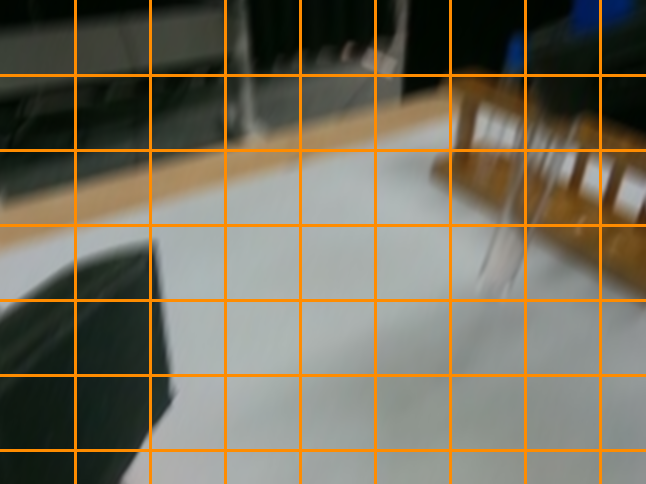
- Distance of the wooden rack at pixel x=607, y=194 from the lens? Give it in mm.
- Approx. 433 mm.
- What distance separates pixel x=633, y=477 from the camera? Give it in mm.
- Approx. 270 mm.
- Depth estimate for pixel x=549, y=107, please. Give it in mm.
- Approx. 179 mm.
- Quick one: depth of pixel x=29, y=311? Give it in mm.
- Approx. 71 mm.
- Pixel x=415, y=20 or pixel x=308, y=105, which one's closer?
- Pixel x=415, y=20.
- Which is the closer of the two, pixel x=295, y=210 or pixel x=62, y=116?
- Pixel x=295, y=210.
